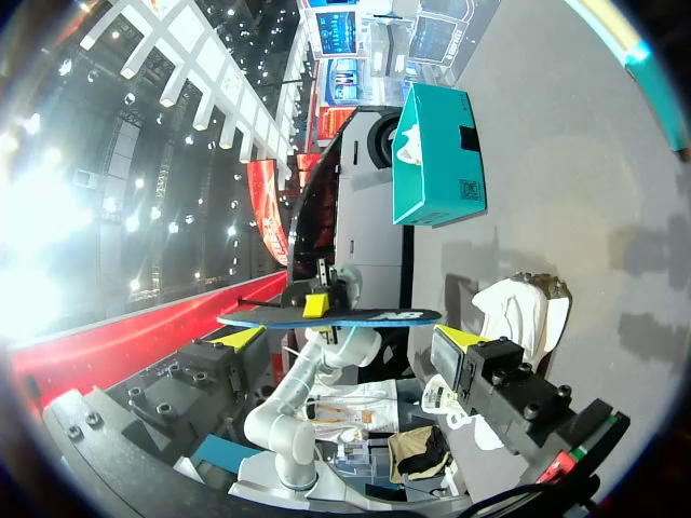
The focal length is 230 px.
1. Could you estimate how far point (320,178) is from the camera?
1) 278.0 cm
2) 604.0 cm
1
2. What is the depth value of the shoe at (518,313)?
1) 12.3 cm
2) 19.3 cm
2
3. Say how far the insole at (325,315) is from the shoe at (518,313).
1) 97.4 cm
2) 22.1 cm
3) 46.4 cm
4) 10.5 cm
2
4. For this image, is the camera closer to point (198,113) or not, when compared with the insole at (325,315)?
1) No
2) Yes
1
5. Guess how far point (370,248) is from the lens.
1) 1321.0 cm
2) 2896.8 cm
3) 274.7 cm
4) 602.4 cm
3
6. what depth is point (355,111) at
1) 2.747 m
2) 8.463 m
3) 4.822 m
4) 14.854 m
1
